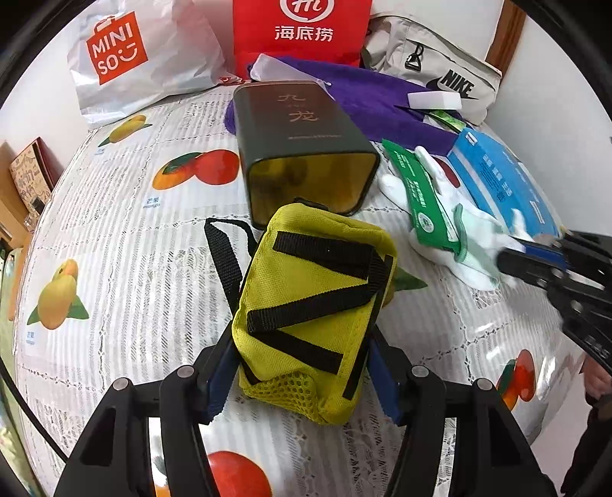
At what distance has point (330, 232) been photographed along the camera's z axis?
0.113 meters

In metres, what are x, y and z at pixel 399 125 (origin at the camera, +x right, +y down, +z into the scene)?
(0.105, -0.153, 0.207)

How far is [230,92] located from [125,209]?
0.238m

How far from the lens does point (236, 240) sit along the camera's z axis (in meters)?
0.153

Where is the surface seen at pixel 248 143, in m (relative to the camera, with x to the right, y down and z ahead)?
(-0.029, -0.066, 0.113)

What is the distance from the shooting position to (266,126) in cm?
11.8

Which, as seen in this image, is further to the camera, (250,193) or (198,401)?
(250,193)

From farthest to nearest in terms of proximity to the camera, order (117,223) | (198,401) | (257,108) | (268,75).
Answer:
1. (268,75)
2. (117,223)
3. (257,108)
4. (198,401)

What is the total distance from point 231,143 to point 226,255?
0.143 metres

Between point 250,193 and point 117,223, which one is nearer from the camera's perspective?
point 250,193

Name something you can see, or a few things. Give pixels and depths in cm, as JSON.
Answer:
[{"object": "dark tin", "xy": [302, 153], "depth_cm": 11.0}, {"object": "white glove", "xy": [474, 226], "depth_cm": 16.8}, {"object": "fruit-print tablecloth", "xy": [126, 229], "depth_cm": 14.8}, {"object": "yellow pouch", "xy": [312, 310], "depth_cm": 10.3}]

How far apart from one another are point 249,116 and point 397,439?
0.218m

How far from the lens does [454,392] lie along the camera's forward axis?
6.3 centimetres

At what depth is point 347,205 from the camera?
16.0 cm

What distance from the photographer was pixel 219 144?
0.658 feet

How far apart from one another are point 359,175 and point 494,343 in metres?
0.167

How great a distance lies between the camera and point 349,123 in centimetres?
12.9

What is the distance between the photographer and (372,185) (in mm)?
192
